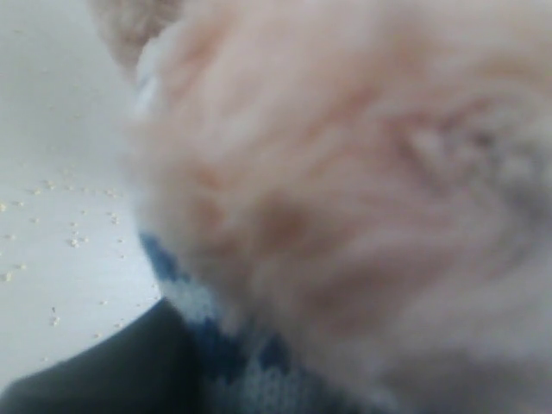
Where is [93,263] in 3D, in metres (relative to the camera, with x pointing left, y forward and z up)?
(0.088, 0.207, -0.037)

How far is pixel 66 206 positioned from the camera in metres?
0.200

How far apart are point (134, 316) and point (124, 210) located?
2.16 inches

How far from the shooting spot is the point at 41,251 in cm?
18.7

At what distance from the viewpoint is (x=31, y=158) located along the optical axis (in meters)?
0.190

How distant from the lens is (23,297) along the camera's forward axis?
0.584 feet

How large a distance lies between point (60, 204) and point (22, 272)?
0.111ft

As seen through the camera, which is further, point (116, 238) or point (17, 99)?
point (116, 238)

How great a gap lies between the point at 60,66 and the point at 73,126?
29 mm

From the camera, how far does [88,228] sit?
208 mm

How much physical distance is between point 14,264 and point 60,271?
0.067 feet

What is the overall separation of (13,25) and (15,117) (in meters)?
0.042

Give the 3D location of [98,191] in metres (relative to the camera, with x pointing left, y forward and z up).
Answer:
(0.089, 0.215, -0.002)

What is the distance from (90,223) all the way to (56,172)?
0.029 metres

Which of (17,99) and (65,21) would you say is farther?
(65,21)

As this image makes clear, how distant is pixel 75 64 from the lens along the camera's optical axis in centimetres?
21.4

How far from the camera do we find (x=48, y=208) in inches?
7.58

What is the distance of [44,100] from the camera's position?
198 millimetres

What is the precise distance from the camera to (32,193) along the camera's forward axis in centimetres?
18.8

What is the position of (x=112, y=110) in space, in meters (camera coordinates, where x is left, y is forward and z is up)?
(0.087, 0.229, 0.041)
